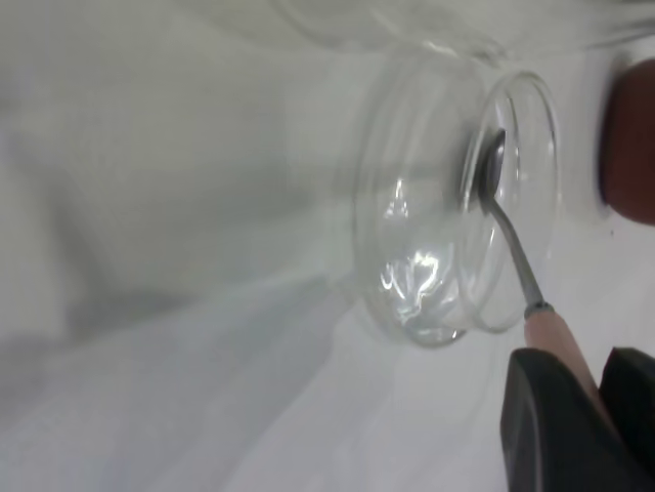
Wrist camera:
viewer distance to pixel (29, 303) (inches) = 4
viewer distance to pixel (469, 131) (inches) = 8
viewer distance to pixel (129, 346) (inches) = 5
